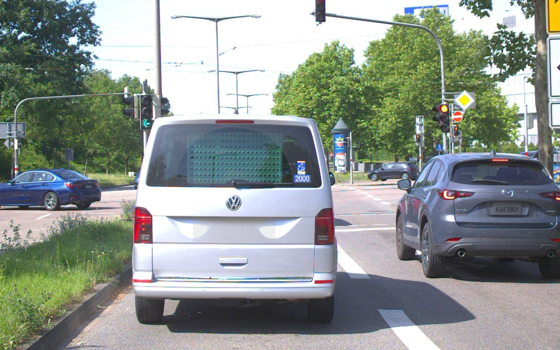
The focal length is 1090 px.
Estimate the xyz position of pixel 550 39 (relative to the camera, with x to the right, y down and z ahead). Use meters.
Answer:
(5.92, -2.95, 23.85)

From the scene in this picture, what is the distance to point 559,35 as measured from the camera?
23820mm

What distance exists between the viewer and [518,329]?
10200mm

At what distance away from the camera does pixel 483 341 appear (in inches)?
373

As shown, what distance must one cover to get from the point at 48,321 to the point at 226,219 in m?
1.75

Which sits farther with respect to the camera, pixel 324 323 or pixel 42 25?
pixel 42 25

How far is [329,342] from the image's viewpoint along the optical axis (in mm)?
9262

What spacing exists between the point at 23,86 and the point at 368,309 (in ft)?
206

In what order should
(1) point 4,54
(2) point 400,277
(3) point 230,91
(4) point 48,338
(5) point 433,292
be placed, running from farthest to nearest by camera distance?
(1) point 4,54
(3) point 230,91
(2) point 400,277
(5) point 433,292
(4) point 48,338

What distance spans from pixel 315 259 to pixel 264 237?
469mm

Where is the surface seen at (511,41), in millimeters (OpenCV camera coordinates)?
(5238, -3008, 24598)

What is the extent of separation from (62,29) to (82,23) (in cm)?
172

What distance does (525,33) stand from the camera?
24.7m

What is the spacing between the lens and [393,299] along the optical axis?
12224mm

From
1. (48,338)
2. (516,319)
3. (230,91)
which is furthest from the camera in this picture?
(230,91)

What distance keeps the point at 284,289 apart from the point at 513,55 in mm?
16494

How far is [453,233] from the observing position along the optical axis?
1368cm

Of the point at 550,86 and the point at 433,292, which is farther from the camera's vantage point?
the point at 550,86

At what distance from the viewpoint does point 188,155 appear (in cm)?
925

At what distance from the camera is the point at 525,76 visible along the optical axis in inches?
960

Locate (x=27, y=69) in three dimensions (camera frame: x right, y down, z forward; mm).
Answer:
(-16565, -6841, 71303)

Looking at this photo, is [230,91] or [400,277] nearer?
[400,277]

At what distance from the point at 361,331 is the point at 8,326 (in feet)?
10.4
